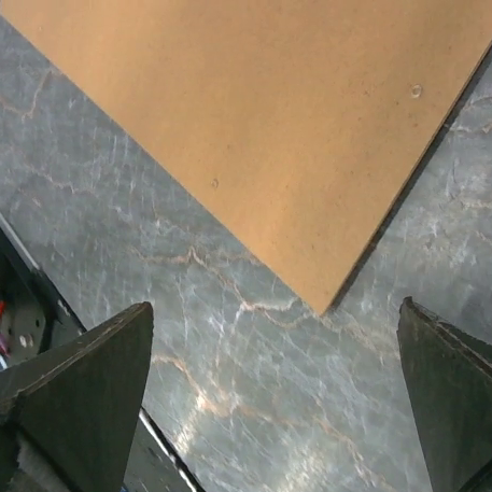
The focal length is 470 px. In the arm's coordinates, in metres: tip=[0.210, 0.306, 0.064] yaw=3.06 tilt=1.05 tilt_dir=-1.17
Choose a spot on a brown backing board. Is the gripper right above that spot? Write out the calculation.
Brown backing board: at (283, 99)
Where the gripper would land: (359, 299)
Offset right in the image ≈ -0.037 m
Offset up in the image ≈ 0.089 m
Image right, in the arm's axes = (cos(yaw), sin(yaw)) = (cos(3.06), sin(3.06)) = (-0.997, 0.082)
Image up, in the arm's axes = (-sin(yaw), cos(yaw)) = (-0.082, -0.997)
Move = offset right × image right + offset up × image up = -0.037 × (-0.997, 0.082) + 0.089 × (-0.082, -0.997) = (0.030, -0.092) m
Goal = tip + move = (0.210, 0.306) + (0.030, -0.092) = (0.240, 0.214) m
Length of the move = √(0.030² + (-0.092)²) = 0.097 m
Lined up (within 0.02 m)? 0.097 ≥ 0.02, so no
